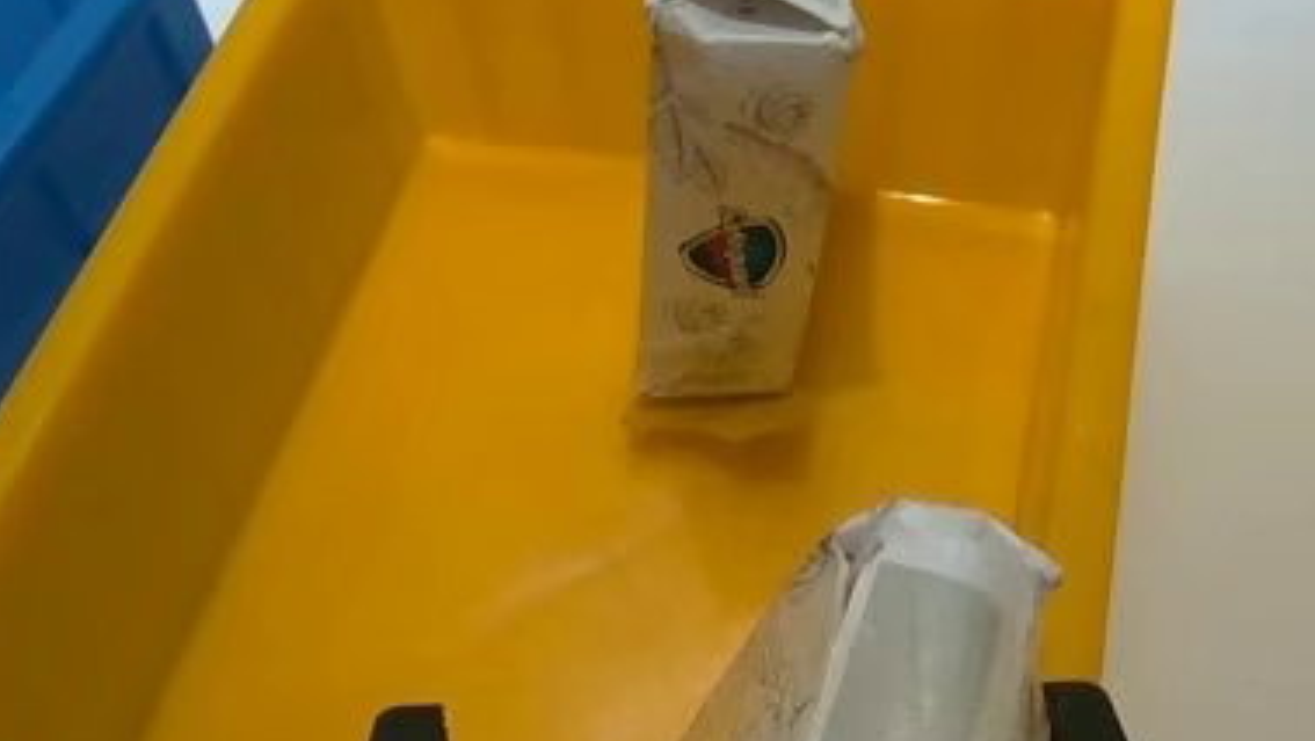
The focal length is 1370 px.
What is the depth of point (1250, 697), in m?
0.262
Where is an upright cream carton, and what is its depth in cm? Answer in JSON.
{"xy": [742, 175], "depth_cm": 23.2}
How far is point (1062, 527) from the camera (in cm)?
19.9
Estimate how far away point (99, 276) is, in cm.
23.9
